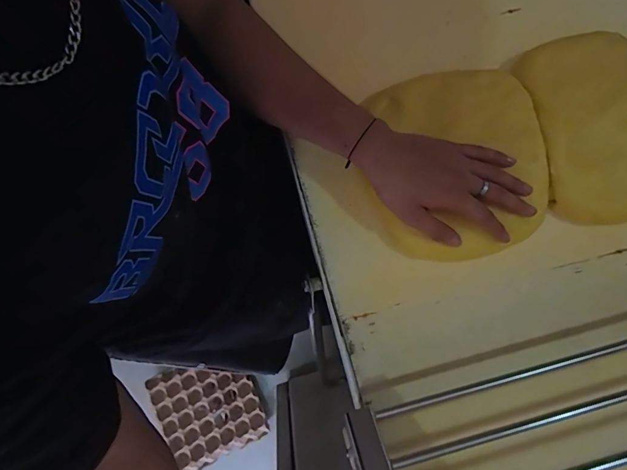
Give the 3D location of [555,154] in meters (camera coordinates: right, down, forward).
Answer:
(0.261, -0.087, 0.429)

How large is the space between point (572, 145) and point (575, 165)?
2.1 centimetres

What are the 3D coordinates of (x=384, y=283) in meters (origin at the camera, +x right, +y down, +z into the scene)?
(0.078, 0.053, 0.434)

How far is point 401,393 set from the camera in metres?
0.406

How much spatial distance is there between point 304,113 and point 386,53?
8.69 inches

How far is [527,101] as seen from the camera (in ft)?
1.429

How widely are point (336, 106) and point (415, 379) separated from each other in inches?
11.31

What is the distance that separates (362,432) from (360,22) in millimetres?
499

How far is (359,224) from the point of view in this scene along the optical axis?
0.450 m

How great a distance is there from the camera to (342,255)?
43.9 centimetres

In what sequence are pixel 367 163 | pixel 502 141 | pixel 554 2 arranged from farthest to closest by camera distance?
1. pixel 554 2
2. pixel 502 141
3. pixel 367 163

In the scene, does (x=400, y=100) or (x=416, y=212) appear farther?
(x=400, y=100)

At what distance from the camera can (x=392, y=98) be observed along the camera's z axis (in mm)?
441

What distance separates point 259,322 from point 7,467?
329mm

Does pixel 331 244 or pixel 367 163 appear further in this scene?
pixel 331 244

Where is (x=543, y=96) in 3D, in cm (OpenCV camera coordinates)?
(25.1, -15.1, 43.0)

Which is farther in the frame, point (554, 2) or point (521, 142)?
point (554, 2)

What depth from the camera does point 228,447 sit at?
3.889 ft

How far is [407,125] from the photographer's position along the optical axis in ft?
1.434

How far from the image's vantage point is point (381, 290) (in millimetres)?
432

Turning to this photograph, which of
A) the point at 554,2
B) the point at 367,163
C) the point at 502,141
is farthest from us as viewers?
the point at 554,2

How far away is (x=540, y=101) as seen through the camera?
0.432 meters

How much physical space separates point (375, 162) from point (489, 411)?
276 millimetres
